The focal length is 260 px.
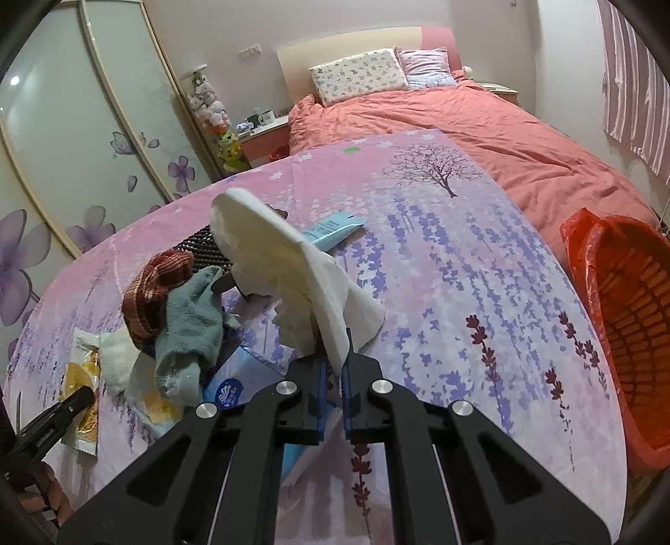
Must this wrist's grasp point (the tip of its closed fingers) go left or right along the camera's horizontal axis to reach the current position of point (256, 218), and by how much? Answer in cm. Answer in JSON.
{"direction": "left", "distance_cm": 3.4}

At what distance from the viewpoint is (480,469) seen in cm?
4.1

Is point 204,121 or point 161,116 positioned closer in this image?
point 161,116

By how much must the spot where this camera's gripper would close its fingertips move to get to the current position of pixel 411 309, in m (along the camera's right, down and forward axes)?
(0.047, -0.014, 0.026)

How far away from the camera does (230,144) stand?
1.782 meters

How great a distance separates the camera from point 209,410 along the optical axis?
0.064 m

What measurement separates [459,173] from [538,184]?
1.936 feet

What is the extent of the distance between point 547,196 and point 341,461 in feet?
2.562

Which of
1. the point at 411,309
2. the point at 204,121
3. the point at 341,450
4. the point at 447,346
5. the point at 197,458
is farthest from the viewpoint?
the point at 204,121

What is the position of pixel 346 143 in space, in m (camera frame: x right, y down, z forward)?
(0.018, -0.193, 0.352)

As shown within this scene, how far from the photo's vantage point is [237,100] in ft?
5.502

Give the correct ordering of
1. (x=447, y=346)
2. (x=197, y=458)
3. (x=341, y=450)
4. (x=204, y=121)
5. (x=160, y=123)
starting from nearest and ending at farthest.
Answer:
(x=197, y=458) < (x=341, y=450) < (x=447, y=346) < (x=160, y=123) < (x=204, y=121)

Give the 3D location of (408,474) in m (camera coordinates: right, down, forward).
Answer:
(0.017, 0.045, 0.043)

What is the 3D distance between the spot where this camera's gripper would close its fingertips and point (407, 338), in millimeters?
44

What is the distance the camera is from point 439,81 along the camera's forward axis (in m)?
1.422

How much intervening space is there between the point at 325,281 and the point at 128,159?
5.434 feet

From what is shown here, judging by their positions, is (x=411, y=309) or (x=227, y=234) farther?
(x=411, y=309)

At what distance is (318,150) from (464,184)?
0.225 meters

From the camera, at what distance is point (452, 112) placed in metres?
1.075

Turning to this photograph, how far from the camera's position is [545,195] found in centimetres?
51.9

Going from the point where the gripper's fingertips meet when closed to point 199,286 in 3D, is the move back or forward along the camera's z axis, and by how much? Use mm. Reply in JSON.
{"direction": "forward", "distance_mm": 21}

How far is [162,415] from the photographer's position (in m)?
0.124

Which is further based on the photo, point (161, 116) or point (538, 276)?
point (161, 116)

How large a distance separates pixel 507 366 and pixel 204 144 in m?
2.441

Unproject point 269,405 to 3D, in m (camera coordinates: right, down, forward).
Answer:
(-0.020, 0.039, 0.068)

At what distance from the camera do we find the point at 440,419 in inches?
2.62

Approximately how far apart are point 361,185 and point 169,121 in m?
2.002
